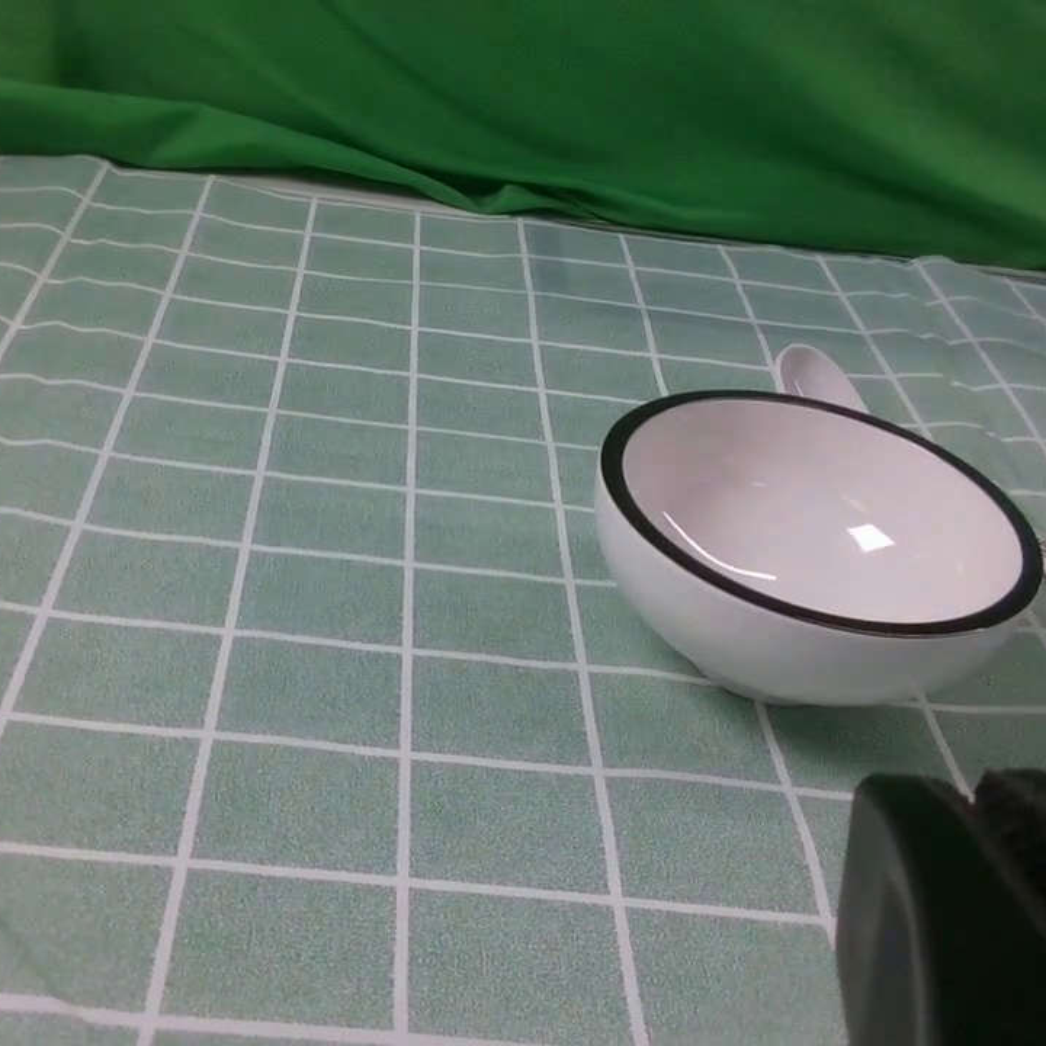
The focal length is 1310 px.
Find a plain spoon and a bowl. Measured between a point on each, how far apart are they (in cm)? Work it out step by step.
Plain spoon: pixel (821, 372), depth ≈ 47.7 cm
Bowl: pixel (821, 554), depth ≈ 37.4 cm
Offset in the image plane ≈ 7.1 cm
Depth offset = 47.7 − 37.4 = 10.3 cm
Straight-line distance = √(offset in the image plane² + depth offset²) = √(7.1² + 10.3²) = 12.5 cm
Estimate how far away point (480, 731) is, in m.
0.328
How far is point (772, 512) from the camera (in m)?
0.376
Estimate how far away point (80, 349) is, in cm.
45.7
